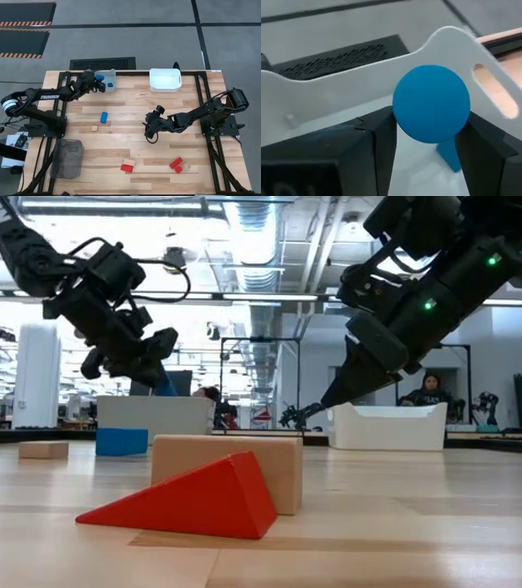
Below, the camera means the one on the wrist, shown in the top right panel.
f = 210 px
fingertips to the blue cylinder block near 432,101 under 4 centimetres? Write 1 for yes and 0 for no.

1

